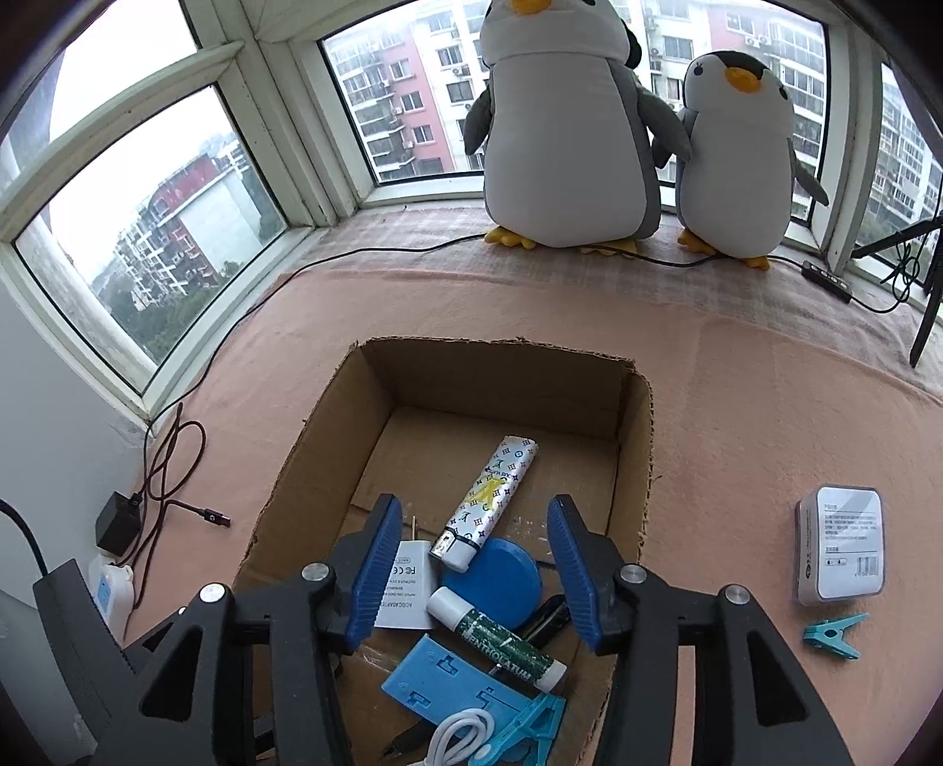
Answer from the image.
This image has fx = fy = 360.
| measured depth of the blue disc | 16 centimeters. |
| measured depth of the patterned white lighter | 18 centimeters. |
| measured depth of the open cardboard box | 14 centimeters. |
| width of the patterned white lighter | 2 centimeters. |
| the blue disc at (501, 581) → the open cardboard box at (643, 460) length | 9 centimeters. |
